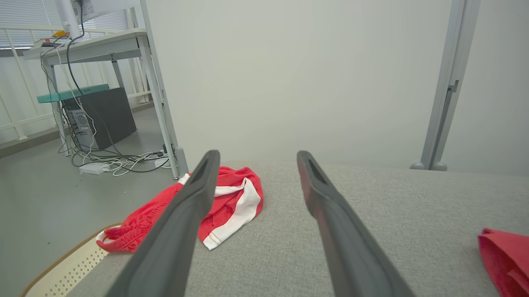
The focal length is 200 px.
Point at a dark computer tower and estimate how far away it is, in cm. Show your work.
Position in the image: (105, 103)
Edges: (92, 93), (108, 146)
Apparent size = √((108 - 92)² + (146 - 93)²) = 55 px
True size ≈ 43.9 cm
Distance = focal length × true size / apparent size = 200 × 43.9 / 55 = 159.6 cm
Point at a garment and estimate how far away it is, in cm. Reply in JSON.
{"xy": [237, 202], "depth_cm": 29.6}
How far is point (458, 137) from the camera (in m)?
0.59
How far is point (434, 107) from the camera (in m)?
0.57
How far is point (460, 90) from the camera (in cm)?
54.5
